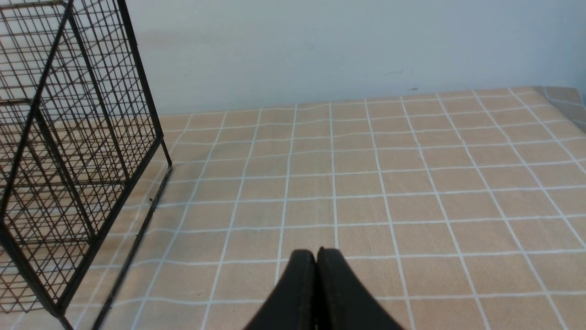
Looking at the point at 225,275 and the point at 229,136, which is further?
the point at 229,136

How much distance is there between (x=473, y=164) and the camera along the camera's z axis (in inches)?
20.87

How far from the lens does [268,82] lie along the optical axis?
2.372ft

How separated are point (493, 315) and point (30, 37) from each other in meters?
0.689

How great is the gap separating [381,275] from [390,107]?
14.17 inches

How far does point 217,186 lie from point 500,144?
0.383 meters

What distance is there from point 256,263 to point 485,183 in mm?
286

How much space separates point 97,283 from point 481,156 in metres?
0.476

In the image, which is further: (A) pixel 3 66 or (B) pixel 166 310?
(A) pixel 3 66

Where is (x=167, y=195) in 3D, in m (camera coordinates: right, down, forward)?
(-0.173, 0.029, 0.537)

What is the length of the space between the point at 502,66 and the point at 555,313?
477 mm

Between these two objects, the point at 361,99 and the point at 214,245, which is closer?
the point at 214,245

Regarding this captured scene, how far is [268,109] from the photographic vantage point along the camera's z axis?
720mm

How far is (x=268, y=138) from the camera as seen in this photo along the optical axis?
63.5 cm

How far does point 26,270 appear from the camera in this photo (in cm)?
29.4

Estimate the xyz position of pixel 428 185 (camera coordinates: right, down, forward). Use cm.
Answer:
(15.3, 1.6, 50.2)

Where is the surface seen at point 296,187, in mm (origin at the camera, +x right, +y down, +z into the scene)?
(-6, 19, 525)

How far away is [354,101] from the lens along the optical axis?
71.6 cm

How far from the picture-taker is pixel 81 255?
0.401 m

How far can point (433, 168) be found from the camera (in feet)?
1.739

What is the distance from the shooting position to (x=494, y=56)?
27.12 inches
